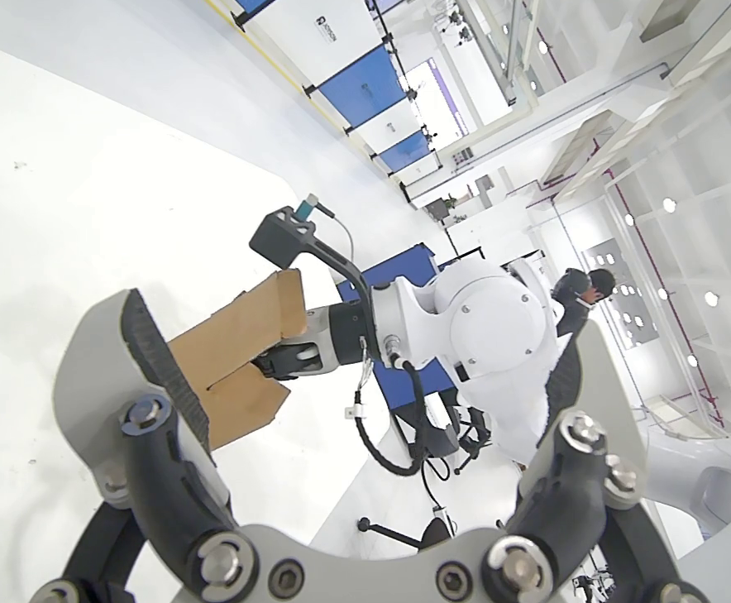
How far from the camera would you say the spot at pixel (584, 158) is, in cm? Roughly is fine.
724 centimeters
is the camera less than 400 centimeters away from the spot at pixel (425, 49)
No
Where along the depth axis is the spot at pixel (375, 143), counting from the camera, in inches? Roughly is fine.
234 inches
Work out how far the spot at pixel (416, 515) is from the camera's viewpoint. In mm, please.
2471 millimeters
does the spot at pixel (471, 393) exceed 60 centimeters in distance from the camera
No
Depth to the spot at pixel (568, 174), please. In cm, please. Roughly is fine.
732 centimeters
